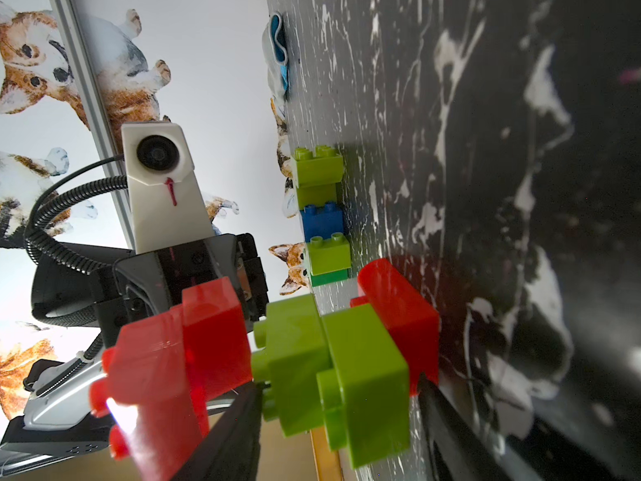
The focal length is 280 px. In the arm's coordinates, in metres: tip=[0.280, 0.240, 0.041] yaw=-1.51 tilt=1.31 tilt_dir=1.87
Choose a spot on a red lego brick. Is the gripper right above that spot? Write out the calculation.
Red lego brick: at (407, 313)
Where the gripper would land: (343, 395)
Gap right in the image ≈ -0.011 m, after correcting for the viewing angle (in raw pixels, the point is right of the landing spot)
Gap up in the image ≈ 0.021 m
Image right, in the arm's axes = (cos(yaw), sin(yaw)) = (cos(-1.51), sin(-1.51)) = (0.061, -0.998)
Image up, in the arm's axes = (-sin(yaw), cos(yaw)) = (0.998, 0.061)
Move = gap right * image right + gap up * image up = -0.011 * (0.061, -0.998) + 0.021 * (0.998, 0.061) = (0.020, 0.012) m
Target = tip + move = (0.280, 0.240) + (0.020, 0.012) = (0.300, 0.252) m
Length of the move = sqrt(0.020^2 + 0.012^2) = 0.023 m
Lined up (within 0.02 m)? 0.023 >= 0.02, so no
